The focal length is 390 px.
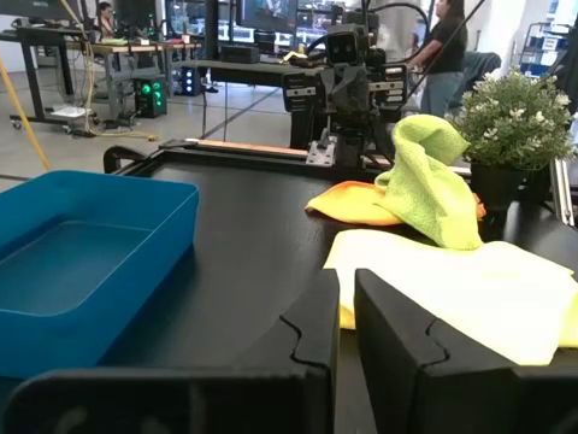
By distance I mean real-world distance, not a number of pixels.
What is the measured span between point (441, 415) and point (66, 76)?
4820 mm

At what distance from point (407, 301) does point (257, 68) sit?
1360mm

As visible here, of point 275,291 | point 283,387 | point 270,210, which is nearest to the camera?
point 283,387

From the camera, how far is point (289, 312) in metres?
0.077

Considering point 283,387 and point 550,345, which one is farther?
point 550,345

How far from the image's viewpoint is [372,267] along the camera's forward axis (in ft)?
1.386

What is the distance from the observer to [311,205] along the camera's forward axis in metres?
0.581

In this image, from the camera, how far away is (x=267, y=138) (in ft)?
11.690

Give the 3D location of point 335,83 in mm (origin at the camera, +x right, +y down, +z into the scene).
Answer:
(67, -189, 553)

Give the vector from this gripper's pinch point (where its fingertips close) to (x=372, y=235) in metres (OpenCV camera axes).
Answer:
(0.089, 0.003, 0.377)

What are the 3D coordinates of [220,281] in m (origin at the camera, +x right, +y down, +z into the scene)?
(-0.070, 0.067, 0.409)

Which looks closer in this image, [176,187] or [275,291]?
[275,291]

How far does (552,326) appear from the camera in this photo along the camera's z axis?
0.330 meters

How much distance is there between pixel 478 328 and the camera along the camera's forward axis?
1.080 ft

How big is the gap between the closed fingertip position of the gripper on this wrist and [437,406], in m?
0.057

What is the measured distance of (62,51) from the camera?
12.929ft

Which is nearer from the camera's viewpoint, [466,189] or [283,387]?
[283,387]

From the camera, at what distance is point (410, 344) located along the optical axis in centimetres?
6.4

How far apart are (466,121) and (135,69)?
438.5 cm

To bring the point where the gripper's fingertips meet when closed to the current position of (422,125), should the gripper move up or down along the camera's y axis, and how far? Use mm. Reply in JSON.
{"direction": "up", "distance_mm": 146}

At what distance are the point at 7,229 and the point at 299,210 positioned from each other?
352 mm

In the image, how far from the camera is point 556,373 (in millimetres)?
34

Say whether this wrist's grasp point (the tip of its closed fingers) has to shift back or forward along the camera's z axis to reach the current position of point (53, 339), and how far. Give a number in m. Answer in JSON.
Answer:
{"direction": "forward", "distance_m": 0.157}

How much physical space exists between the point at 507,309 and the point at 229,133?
3503 mm

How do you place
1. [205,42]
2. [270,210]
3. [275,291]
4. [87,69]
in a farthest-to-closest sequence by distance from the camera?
[87,69] > [205,42] > [270,210] > [275,291]

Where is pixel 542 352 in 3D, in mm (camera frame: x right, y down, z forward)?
(209, 112, 306)

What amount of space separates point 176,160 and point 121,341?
0.497 metres
